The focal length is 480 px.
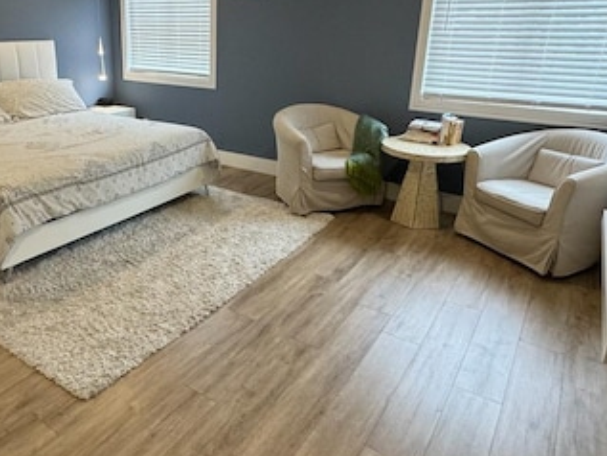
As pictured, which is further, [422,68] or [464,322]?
[422,68]

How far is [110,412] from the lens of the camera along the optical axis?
187 centimetres

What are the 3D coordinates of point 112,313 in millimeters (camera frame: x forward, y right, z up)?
(2416, -1021, -443)

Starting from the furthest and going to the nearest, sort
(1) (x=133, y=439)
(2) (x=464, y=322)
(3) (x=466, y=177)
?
(3) (x=466, y=177) → (2) (x=464, y=322) → (1) (x=133, y=439)

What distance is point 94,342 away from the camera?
220cm

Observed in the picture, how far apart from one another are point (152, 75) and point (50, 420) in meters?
4.31

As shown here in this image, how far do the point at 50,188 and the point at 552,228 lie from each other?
2.97 m

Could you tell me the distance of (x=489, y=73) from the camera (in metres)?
3.89

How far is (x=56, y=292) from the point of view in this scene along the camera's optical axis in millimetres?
2518

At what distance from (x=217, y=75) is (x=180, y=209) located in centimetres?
183

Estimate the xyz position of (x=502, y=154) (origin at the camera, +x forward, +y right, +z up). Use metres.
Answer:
(3.65, 1.29, 0.54)

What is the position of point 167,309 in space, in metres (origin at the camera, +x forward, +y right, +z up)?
(2.52, -0.75, -0.43)

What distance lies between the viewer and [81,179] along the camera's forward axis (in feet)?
9.16

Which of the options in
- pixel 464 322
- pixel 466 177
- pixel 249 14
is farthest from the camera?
pixel 249 14

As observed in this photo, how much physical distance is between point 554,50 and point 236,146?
2801 mm

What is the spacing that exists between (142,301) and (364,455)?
1308 millimetres

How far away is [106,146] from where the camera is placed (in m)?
3.16

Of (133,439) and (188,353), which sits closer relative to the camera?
(133,439)

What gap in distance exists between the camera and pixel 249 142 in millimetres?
4953

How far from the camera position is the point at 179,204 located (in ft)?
12.7

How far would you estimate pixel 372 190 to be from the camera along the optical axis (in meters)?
4.00

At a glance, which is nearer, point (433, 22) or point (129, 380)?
point (129, 380)

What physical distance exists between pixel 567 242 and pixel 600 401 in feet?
3.70
